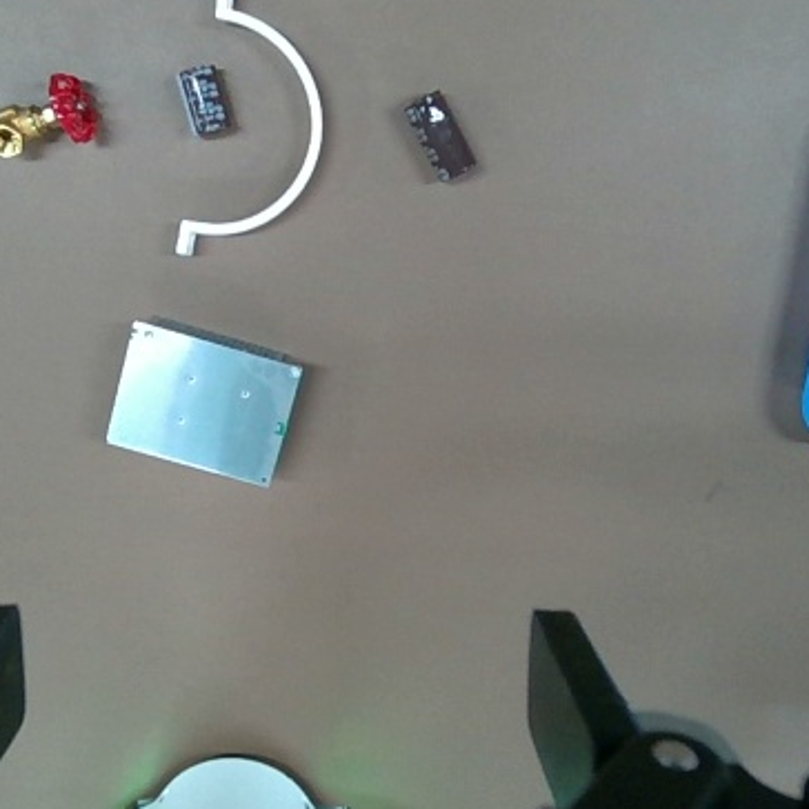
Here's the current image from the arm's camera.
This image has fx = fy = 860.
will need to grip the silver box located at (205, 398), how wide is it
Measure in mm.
approx. 131 millimeters
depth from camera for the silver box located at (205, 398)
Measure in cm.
approx. 65.0 centimeters
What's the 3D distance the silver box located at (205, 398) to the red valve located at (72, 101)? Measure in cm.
approx. 23.5 centimeters
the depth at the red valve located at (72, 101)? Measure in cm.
approx. 60.8 centimeters
